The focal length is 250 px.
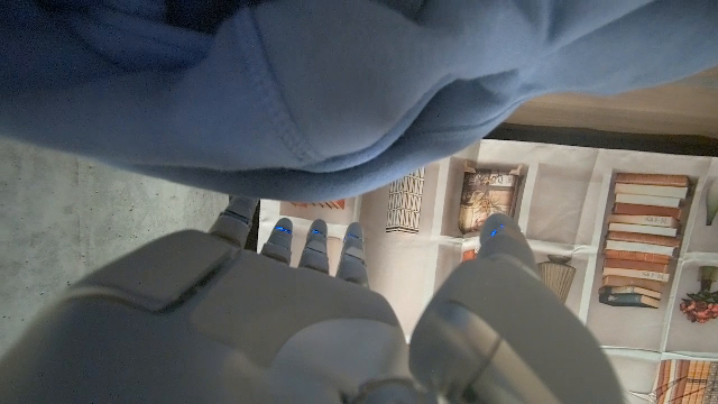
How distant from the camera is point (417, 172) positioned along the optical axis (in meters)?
0.47

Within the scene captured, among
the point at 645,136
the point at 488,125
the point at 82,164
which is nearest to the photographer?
the point at 488,125

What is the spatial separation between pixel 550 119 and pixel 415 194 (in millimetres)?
272

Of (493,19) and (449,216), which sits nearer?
(493,19)

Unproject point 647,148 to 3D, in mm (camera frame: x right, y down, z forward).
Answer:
(587, -110, 497)

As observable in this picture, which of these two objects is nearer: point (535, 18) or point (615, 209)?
point (535, 18)

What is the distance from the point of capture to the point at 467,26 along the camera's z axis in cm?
8.3

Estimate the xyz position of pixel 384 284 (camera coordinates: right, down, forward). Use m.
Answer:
(0.060, 0.142, 0.498)

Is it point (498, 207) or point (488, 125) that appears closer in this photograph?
point (488, 125)

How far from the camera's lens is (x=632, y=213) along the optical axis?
1.647ft

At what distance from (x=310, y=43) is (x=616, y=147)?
68.8 cm

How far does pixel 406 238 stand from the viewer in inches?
19.14

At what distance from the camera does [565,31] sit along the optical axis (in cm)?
10.1

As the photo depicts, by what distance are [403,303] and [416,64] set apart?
1.598 feet

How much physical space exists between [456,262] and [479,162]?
186 millimetres

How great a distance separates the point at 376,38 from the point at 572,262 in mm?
633

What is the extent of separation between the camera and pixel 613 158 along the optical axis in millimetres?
485

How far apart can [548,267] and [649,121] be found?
28.6cm

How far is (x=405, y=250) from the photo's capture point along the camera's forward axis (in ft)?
1.61

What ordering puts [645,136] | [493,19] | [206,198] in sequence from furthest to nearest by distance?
[206,198] → [645,136] → [493,19]

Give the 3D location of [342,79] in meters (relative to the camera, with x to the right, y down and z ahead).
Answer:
(-0.003, -0.036, 0.075)

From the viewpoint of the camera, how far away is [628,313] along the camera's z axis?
1.712ft

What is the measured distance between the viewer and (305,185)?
0.390ft
